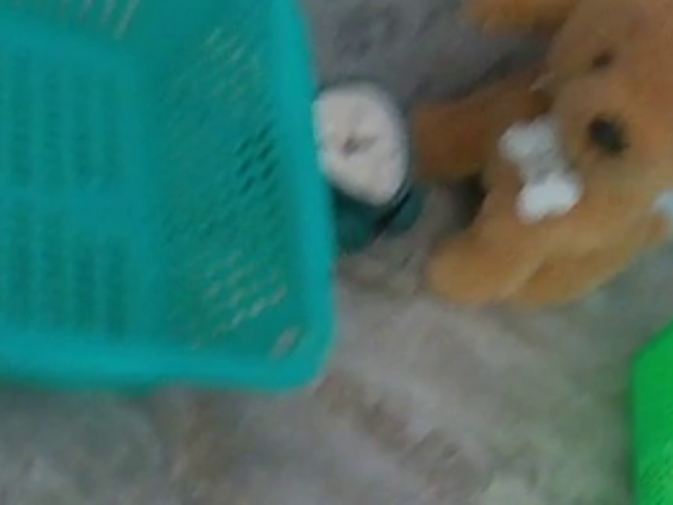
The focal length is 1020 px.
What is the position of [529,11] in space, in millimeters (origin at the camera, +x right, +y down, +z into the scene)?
(106, -130, 570)

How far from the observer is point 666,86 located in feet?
1.676

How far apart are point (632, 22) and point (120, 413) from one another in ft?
1.038

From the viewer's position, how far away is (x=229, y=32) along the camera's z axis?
525mm

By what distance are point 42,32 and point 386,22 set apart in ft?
0.694

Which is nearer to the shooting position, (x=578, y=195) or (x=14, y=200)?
(x=14, y=200)

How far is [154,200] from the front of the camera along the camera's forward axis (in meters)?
0.531

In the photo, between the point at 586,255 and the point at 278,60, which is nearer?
the point at 278,60

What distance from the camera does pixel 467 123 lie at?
63.3 centimetres

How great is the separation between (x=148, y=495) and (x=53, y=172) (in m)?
0.166

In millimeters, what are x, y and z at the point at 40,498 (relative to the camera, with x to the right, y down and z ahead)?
(-127, 106, 433)

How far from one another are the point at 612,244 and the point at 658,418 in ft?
0.377

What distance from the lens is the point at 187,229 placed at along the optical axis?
0.505 metres

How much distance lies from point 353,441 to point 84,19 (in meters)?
0.259

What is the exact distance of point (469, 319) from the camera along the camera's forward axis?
633mm

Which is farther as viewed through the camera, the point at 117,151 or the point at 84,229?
the point at 117,151

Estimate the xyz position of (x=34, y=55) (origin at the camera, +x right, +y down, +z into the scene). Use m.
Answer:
(-0.152, -0.098, 0.541)

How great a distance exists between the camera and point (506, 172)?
603 mm

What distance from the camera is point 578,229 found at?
59.6cm

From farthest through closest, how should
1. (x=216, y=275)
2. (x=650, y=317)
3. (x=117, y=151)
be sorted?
(x=650, y=317) > (x=117, y=151) > (x=216, y=275)

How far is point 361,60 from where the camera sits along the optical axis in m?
0.677

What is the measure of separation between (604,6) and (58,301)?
0.310 m

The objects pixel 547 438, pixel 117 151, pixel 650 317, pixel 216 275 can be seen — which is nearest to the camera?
pixel 216 275
